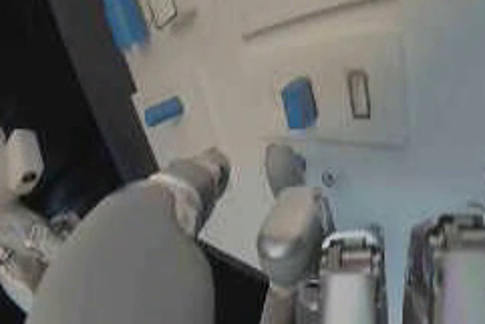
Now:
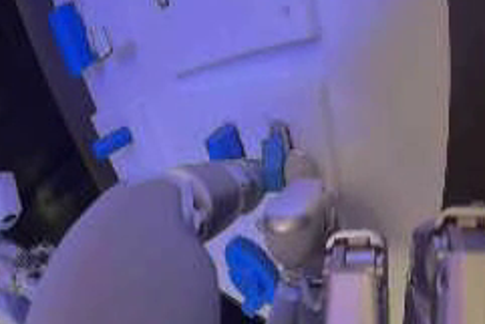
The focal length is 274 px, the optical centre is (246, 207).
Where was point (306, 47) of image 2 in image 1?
[386, 3]
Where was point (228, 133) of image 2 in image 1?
[301, 87]
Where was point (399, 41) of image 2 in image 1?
[464, 0]
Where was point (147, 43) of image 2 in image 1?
[216, 5]
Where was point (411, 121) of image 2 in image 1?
[474, 68]
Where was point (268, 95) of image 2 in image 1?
[346, 48]
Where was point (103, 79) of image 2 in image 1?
[150, 53]
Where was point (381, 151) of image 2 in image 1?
[449, 97]
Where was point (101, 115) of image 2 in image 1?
[144, 91]
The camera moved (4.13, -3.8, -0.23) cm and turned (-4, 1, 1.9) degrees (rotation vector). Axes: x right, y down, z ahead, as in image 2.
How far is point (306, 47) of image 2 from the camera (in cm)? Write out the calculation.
Same point in image 1: (386, 3)
Lens distortion: too large to triangulate
Depth ≈ 11.6 cm
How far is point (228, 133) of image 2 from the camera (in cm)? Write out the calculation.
Same point in image 1: (301, 87)
Lens distortion: too large to triangulate
Depth ≈ 15.8 cm
